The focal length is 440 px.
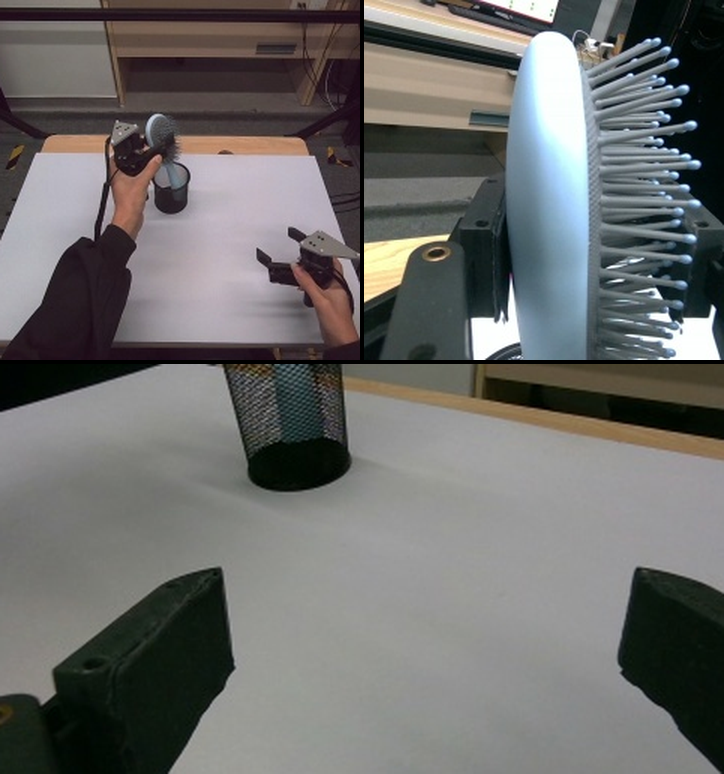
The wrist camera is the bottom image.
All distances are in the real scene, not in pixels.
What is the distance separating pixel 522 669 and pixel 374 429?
28.6cm

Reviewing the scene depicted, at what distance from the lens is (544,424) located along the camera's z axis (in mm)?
428

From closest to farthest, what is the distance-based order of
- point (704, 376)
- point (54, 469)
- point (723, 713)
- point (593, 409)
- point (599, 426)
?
point (723, 713)
point (54, 469)
point (599, 426)
point (704, 376)
point (593, 409)

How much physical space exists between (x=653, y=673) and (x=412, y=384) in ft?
5.369

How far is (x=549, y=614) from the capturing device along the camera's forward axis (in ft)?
0.706

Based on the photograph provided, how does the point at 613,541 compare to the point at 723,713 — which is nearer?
the point at 723,713

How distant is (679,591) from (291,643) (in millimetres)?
169

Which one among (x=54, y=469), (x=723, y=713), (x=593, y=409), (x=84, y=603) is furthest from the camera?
(x=593, y=409)

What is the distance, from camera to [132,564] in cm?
27.1

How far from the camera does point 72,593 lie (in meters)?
0.255

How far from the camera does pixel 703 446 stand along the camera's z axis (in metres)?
0.363

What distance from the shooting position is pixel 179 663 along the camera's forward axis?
0.076 metres

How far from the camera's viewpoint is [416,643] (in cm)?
20.8

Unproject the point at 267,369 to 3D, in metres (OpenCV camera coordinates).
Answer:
(-0.059, -0.126, 0.272)

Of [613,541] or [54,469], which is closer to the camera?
[613,541]

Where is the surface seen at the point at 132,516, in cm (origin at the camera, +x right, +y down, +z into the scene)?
(-16.2, -3.7, 31.5)

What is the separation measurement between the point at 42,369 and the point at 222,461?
0.706 m

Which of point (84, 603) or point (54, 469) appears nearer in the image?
point (84, 603)

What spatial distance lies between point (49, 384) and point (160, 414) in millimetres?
552

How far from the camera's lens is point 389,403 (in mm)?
459

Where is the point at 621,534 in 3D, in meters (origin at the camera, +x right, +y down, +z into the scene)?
(0.160, -0.021, 0.259)

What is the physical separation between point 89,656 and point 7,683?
0.638 ft

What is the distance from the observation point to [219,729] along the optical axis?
182mm
